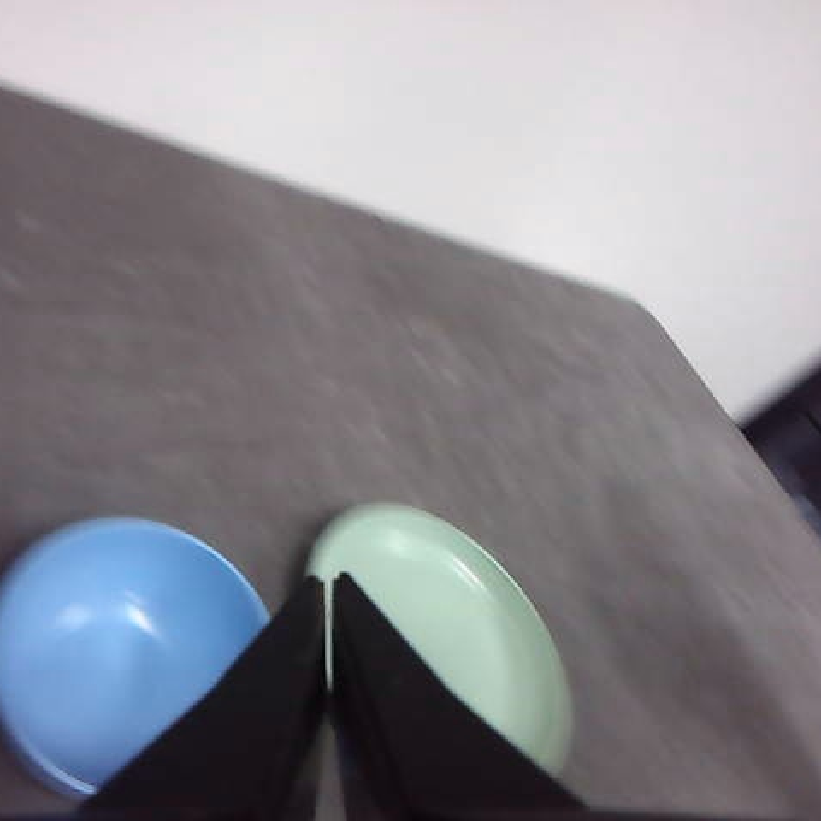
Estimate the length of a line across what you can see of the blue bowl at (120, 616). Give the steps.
True size: about 13.3 cm
Edge pixels: (1, 724), (203, 544)
Size in pixels = sqrt((203 - 1)^2 + (724 - 544)^2) = 271 px
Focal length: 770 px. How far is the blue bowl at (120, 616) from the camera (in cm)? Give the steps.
Distance = focal length * true size / size in pixels = 770 * 13.3 / 271 = 37.8 cm
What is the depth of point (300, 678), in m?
0.090
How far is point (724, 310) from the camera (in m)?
1.308
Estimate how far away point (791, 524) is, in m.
0.983
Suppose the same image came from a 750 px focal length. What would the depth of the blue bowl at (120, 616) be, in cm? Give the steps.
Distance = focal length * true size / size in pixels = 750 * 13.3 / 271 = 36.8 cm
